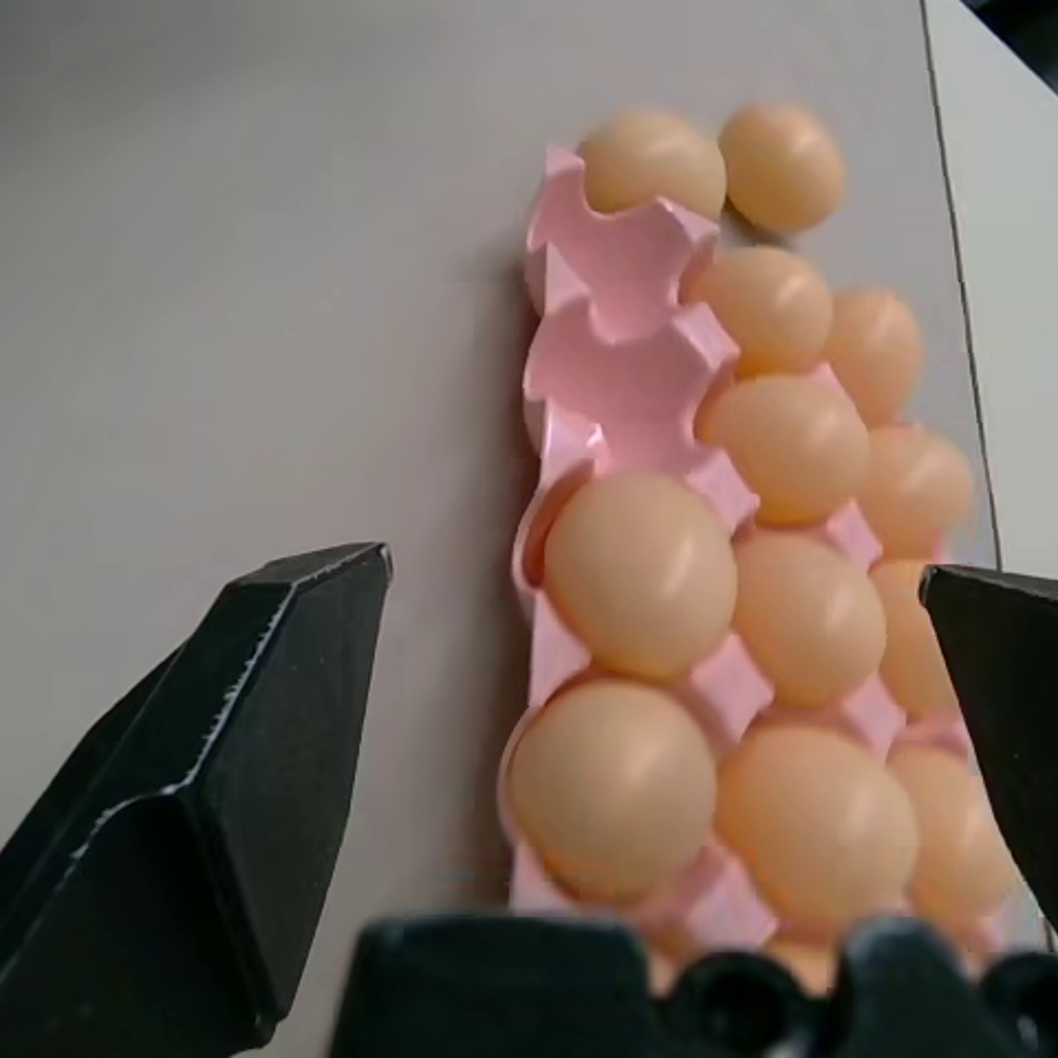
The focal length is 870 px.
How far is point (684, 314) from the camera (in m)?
0.221
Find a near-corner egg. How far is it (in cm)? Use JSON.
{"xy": [814, 814], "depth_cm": 16.7}
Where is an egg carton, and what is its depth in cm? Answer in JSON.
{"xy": [627, 362], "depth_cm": 21.4}
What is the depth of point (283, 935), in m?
0.067
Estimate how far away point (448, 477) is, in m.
0.203
